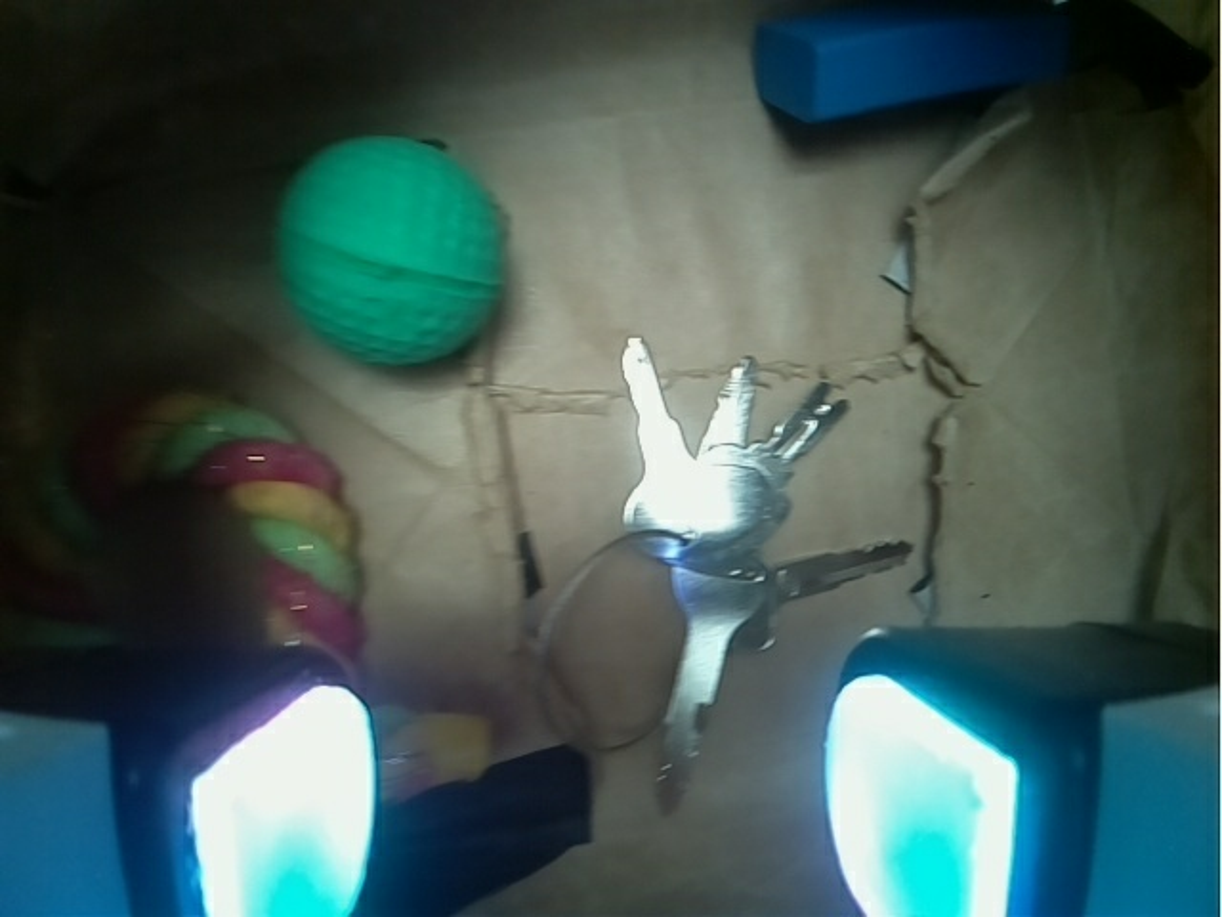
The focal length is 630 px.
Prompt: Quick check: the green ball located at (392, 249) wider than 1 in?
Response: yes

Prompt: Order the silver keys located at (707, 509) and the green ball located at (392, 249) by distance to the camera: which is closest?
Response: It's the green ball.

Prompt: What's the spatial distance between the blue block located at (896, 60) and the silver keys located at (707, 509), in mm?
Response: About 98 mm, straight-line.

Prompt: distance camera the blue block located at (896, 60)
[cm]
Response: About 11.6 cm.

